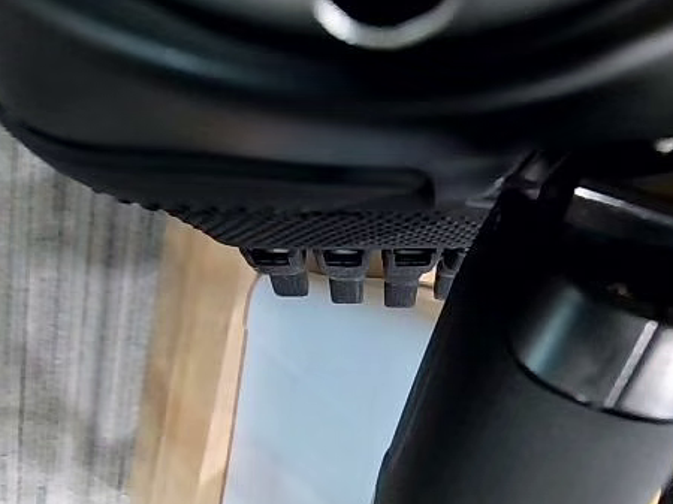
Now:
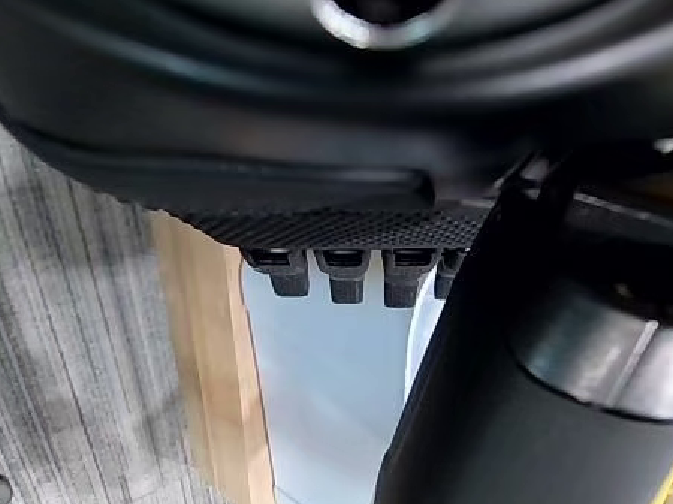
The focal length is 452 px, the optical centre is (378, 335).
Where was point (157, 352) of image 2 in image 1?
[128, 356]
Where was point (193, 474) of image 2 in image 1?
[123, 503]
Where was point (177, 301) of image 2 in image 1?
[168, 307]
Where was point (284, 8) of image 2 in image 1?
on the gripper
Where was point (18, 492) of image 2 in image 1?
out of view
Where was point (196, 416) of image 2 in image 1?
[149, 436]
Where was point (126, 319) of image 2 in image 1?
[107, 313]
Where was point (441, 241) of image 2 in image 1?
on the gripper
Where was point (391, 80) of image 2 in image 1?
on the gripper
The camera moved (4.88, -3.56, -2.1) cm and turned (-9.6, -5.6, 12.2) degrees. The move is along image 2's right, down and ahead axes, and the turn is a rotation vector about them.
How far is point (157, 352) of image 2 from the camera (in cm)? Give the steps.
Same point in image 1: (128, 356)
Lens distortion: small
With the camera's turn undone = (128, 356) rotated by (9.6, 5.6, -12.2) degrees = (185, 327)
Disparity in x = 185 - 157 = 28 px
Pixels from centre = 185 - 378 = -193 px
Depth = (focal length × move right - pixels from centre × move ahead) / disparity = (452 × 4.88 - (-193) × (-2.1)) / 28 = (2205.76 - 405.3) / 28 = 1800.46 / 28 = 64.3 cm
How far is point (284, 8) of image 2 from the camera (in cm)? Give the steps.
Same point in image 1: it moves with the camera, so can't triangulate
Estimated depth ≈ 3.8 cm
